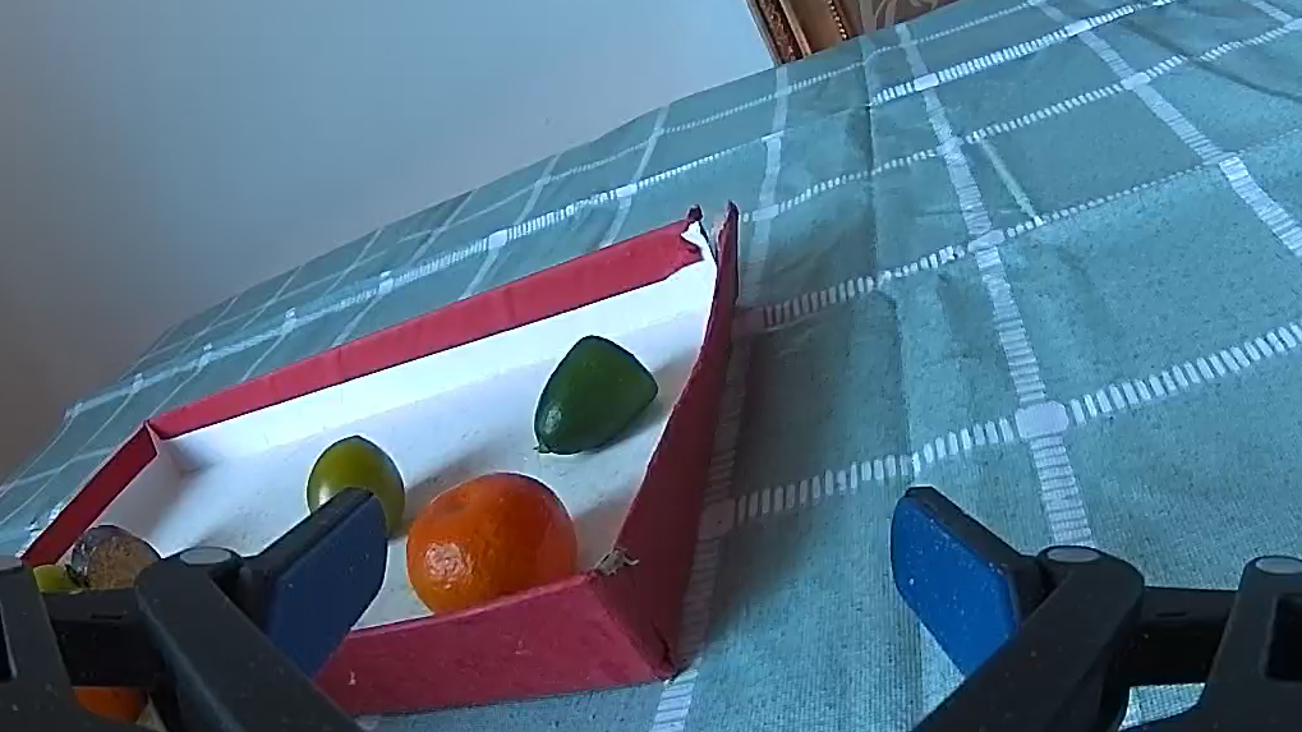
Q1. A caption banner slides in from one edge of the photo. From which edge, bottom or top, must it come to cover the orange at [491, 538] before the green avocado-like fruit at [597, 388]? Format: JSON
A1. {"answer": "bottom"}

Q2. Suppose the photo is turned upside down. Does the orange at [491, 538] end up nearer the top than the green avocado-like fruit at [597, 388]? Format: JSON
A2. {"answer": "yes"}

